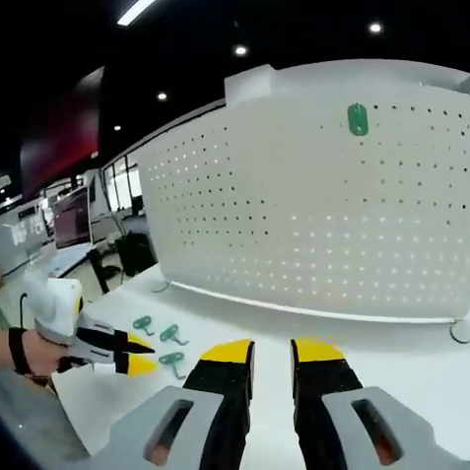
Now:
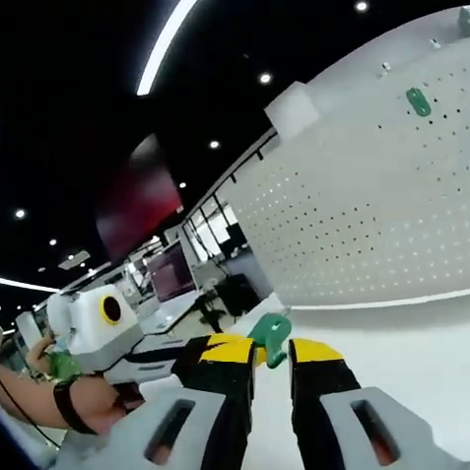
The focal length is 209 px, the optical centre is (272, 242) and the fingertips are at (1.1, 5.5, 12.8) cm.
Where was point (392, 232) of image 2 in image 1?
[295, 236]
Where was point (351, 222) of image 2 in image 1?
[253, 213]
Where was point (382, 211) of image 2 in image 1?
[291, 212]
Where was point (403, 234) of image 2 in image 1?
[306, 242]
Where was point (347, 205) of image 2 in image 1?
[255, 195]
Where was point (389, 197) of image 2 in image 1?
[300, 201]
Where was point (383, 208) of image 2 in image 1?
[293, 209]
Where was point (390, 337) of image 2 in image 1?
[264, 340]
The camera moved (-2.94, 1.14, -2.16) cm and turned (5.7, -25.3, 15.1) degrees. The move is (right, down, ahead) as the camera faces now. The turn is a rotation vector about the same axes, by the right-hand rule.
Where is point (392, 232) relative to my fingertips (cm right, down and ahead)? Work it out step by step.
In image 1: (295, 236)
Lens distortion: too large to triangulate
Estimated depth ≈ 30.2 cm
Right of the camera ≈ 19.8 cm
Down from the camera ≈ -1.7 cm
From the fingertips = (right, down, depth) - fingertips = (19.8, -1.7, 30.2) - (1.1, 5.5, 12.8) = (18.7, -7.2, 17.4) cm
Between the fingers? no
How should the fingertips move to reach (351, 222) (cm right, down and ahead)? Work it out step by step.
In image 1: (253, 213)
Lens distortion: small
Corrected for the turn = (253, 213) rotated by (-5.7, 25.3, -15.1) degrees = (343, 227)
Shift in x = 343 - 351 = -8 px, too small to triangulate
Estimated depth ≈ 34.7 cm
Right of the camera ≈ 13.9 cm
Down from the camera ≈ -3.5 cm
From the fingertips = (right, down, depth) - fingertips = (13.9, -3.5, 34.7) - (1.1, 5.5, 12.8) = (12.8, -9.0, 21.9) cm
Between the fingers? no
